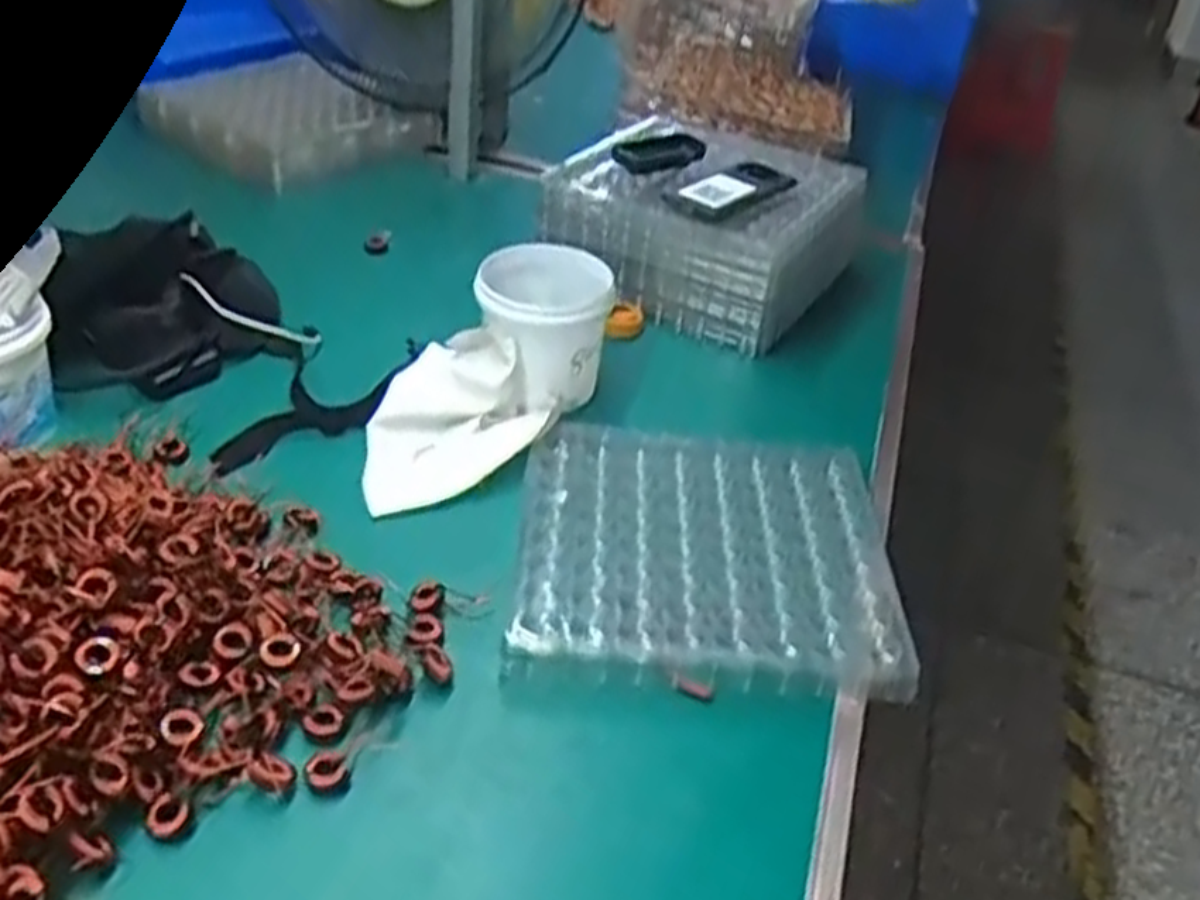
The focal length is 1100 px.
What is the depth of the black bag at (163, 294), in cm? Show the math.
Edge pixels: (47, 341), (320, 340)
Physical size ≈ 25.7 cm
Apparent size = √((320 − 47)² + (341 − 340)²) = 273 px
Depth = focal length × physical size ÷ apparent size = 1100 × 25.7 ÷ 273 = 103.6 cm
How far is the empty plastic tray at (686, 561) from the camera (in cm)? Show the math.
Edge pixels: (504, 633), (918, 662)
Physical size ≈ 33.6 cm
Apparent size = √((918 − 504)² + (662 − 633)²) = 415 px
Depth = focal length × physical size ÷ apparent size = 1100 × 33.6 ÷ 415 = 89.1 cm
